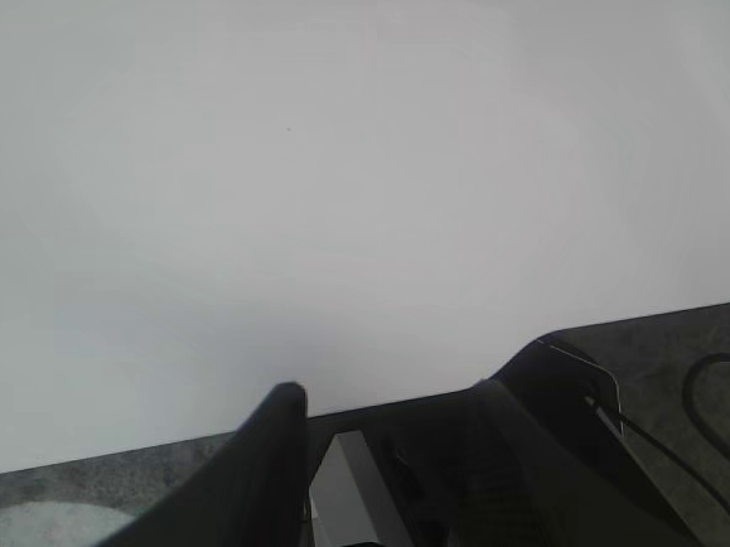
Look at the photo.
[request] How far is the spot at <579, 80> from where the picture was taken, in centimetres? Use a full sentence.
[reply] The distance from the camera to the spot at <579, 80> is 36.1cm.
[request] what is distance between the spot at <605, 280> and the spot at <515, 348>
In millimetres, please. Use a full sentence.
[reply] The 3D distance between the spot at <605, 280> and the spot at <515, 348> comes to 69mm.
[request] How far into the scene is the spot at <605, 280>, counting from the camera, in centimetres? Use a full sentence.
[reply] The spot at <605, 280> sits 36.2cm from the camera.
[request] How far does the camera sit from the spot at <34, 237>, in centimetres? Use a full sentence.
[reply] The spot at <34, 237> has a depth from the camera of 31.4cm.
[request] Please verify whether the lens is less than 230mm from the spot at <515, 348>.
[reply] No
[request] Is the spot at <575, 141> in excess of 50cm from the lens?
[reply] No
